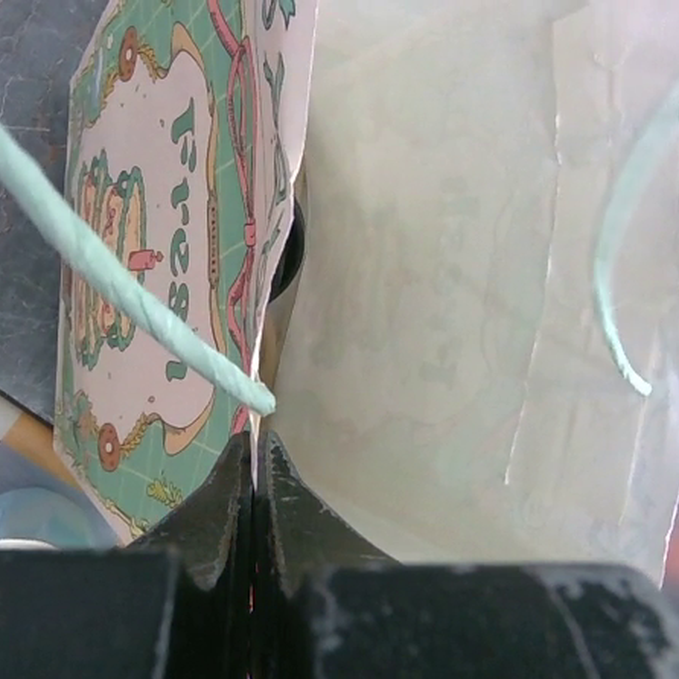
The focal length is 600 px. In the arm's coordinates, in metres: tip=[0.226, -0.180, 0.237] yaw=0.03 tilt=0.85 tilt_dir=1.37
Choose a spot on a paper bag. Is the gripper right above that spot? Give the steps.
Paper bag: at (457, 410)
Going straight down, the gripper lands at: (163, 376)
Gap right in the picture ≈ 0.091 m
Gap up in the picture ≈ -0.002 m
Picture right, in the arm's axes = (cos(yaw), sin(yaw)) = (cos(0.03), sin(0.03)) = (1.000, 0.030)
Picture up, in the arm's axes = (-sin(yaw), cos(yaw)) = (-0.030, 1.000)
Move = gap right * picture right + gap up * picture up = 0.091 * (1.000, 0.030) + (-0.002) * (-0.030, 1.000) = (0.091, 0.001) m
New position = tip + move = (0.226, -0.180) + (0.091, 0.001) = (0.317, -0.179) m
Length of the move = sqrt(0.091^2 + 0.001^2) = 0.091 m
Lined up (within 0.02 m)? 0.091 >= 0.02, so no
